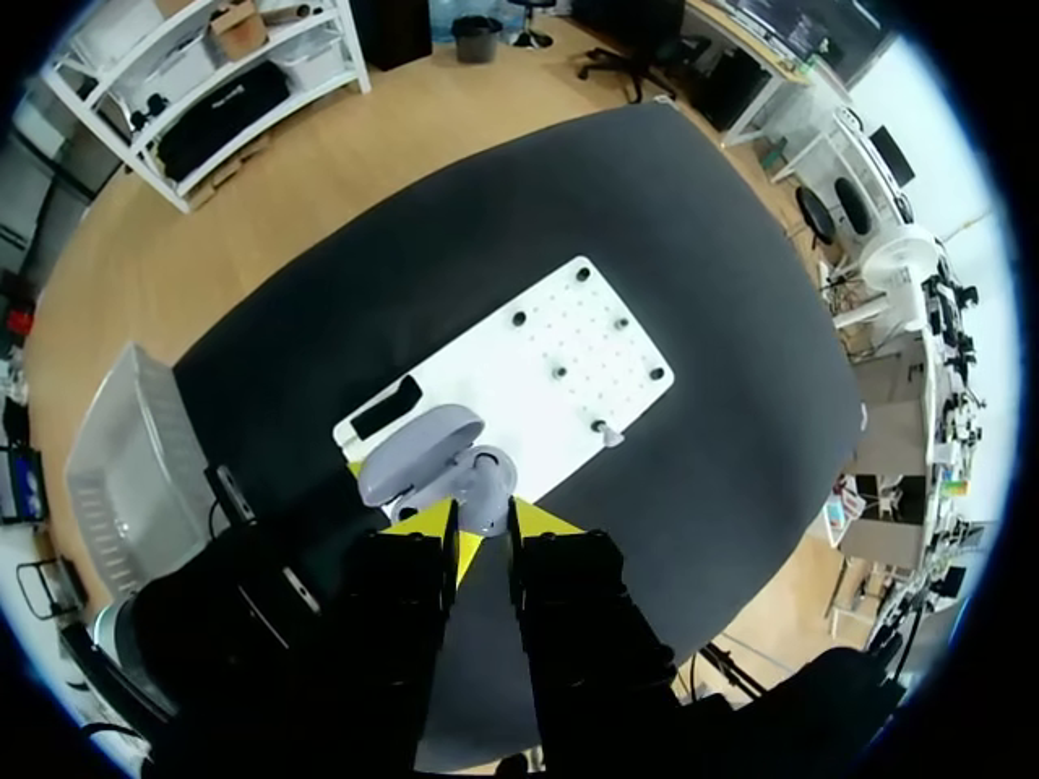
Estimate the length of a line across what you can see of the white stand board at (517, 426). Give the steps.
Real size ≈ 15.7 cm
Opposite edges: (456, 340), (558, 483)
Apparent size = √((558 - 456)² + (483 - 340)²) = 176 px
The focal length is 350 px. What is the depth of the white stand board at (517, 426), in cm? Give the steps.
Depth = focal length · real size / apparent size = 350 · 15.7 / 176 = 31.2 cm
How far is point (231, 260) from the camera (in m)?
1.052
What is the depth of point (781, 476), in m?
0.317
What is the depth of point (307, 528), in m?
0.276
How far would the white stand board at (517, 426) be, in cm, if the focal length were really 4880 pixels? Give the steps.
Depth = focal length · real size / apparent size = 4880 · 15.7 / 176 = 435.3 cm
